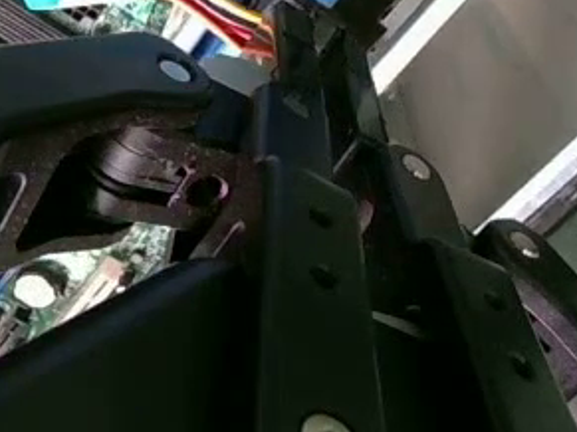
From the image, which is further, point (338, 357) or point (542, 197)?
point (542, 197)

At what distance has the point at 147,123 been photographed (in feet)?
0.341

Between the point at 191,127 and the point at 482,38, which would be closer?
the point at 191,127

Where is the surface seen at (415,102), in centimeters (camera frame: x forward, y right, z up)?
(30.5, 4.9, 4.5)

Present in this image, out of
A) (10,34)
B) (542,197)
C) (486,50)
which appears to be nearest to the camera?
(542,197)

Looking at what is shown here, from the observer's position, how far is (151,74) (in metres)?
0.106

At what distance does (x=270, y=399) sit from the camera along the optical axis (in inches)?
2.67

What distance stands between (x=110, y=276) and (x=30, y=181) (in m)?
0.287

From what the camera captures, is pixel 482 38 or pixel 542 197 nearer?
pixel 542 197

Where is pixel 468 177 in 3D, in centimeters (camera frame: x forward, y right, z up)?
(25.0, 5.7, 1.3)

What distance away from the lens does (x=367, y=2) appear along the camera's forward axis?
16.2 cm

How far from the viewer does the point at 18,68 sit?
9.2 centimetres

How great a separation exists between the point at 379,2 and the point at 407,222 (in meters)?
0.067

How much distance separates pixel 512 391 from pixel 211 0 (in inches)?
3.89

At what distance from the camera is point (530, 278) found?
116 millimetres

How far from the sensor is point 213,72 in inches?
4.96

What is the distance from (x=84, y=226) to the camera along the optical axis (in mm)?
107

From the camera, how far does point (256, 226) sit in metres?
0.090

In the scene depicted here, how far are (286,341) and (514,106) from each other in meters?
0.189

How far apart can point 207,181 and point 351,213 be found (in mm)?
26

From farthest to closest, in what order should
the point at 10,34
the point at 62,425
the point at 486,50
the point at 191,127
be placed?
1. the point at 10,34
2. the point at 486,50
3. the point at 191,127
4. the point at 62,425

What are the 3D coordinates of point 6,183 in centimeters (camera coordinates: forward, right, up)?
(9.0, -3.3, 0.4)

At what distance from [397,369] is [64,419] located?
0.127 ft
